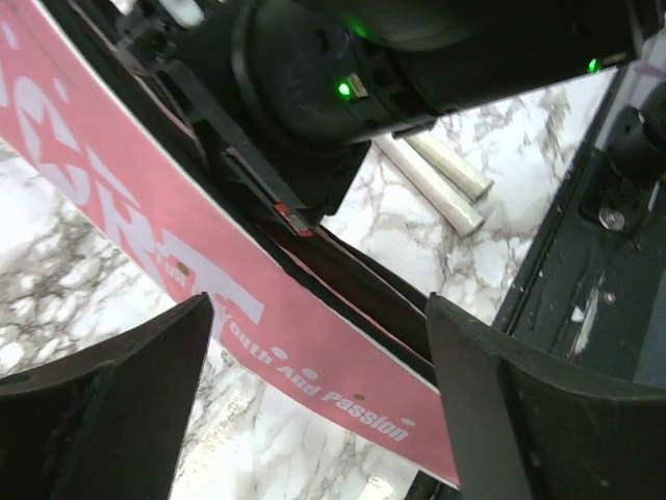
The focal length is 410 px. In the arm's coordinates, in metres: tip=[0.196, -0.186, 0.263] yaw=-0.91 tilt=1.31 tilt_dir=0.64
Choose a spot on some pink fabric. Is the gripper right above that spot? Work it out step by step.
Pink fabric: at (179, 252)
Going straight down, the gripper lands at: (311, 365)
Gap right in the picture ≈ -0.087 m
Gap up in the picture ≈ 0.067 m
Picture right, in the arm's axes = (cos(yaw), sin(yaw)) = (cos(-0.91), sin(-0.91)) = (0.614, -0.790)
Picture up, in the arm's axes = (-sin(yaw), cos(yaw)) = (0.790, 0.614)
Move = gap right × picture right + gap up × picture up = -0.087 × (0.614, -0.790) + 0.067 × (0.790, 0.614) = (0.000, 0.110) m
Target = tip + move = (0.196, -0.186) + (0.000, 0.110) = (0.196, -0.076) m
Length of the move = √(0.000² + 0.110²) = 0.110 m
Lined up (within 0.02 m)? 0.110 ≥ 0.02, so no
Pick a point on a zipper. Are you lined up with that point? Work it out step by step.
Zipper: at (102, 59)
Going straight down, the gripper lands at: (311, 365)
Gap right in the picture ≈ -0.109 m
Gap up in the picture ≈ 0.127 m
Picture right, in the arm's axes = (cos(yaw), sin(yaw)) = (cos(-0.91), sin(-0.91)) = (0.614, -0.790)
Picture up, in the arm's axes = (-sin(yaw), cos(yaw)) = (0.790, 0.614)
Move = gap right × picture right + gap up × picture up = -0.109 × (0.614, -0.790) + 0.127 × (0.790, 0.614) = (0.033, 0.164) m
Target = tip + move = (0.196, -0.186) + (0.033, 0.164) = (0.229, -0.022) m
Length of the move = √(0.033² + 0.164²) = 0.167 m
Lined up (within 0.02 m)? 0.167 ≥ 0.02, so no
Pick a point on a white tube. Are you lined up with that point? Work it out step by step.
White tube: at (450, 203)
Going straight down, the gripper lands at: (311, 365)
Gap right in the picture ≈ 0.149 m
Gap up in the picture ≈ 0.191 m
Picture right, in the arm's axes = (cos(yaw), sin(yaw)) = (cos(-0.91), sin(-0.91)) = (0.614, -0.790)
Picture up, in the arm's axes = (-sin(yaw), cos(yaw)) = (0.790, 0.614)
Move = gap right × picture right + gap up × picture up = 0.149 × (0.614, -0.790) + 0.191 × (0.790, 0.614) = (0.242, 0.000) m
Target = tip + move = (0.196, -0.186) + (0.242, 0.000) = (0.438, -0.186) m
Length of the move = √(0.242² + 0.000²) = 0.242 m
Lined up (within 0.02 m)? 0.242 ≥ 0.02, so no
